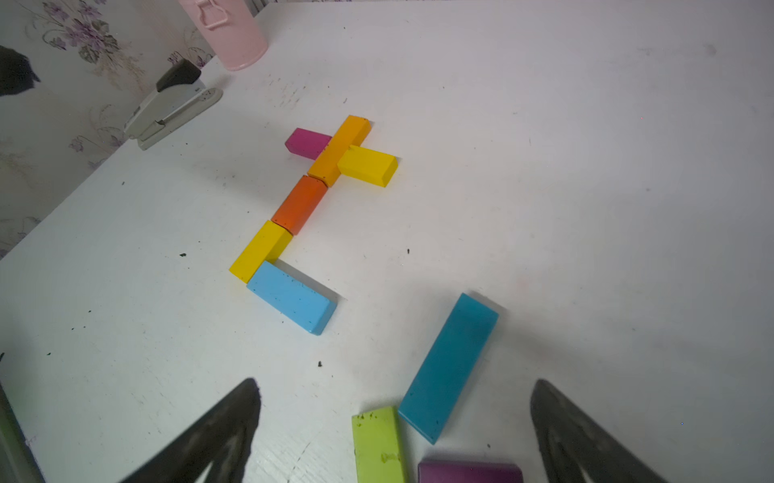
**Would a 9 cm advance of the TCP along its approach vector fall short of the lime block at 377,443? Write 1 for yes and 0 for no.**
0

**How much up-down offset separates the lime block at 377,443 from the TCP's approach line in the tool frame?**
down 9.8 cm

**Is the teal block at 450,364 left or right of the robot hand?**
right

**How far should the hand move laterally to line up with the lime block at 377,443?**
left 0.8 cm

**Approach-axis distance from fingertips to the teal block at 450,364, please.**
~6.9 cm

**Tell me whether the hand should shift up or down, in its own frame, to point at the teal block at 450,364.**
down

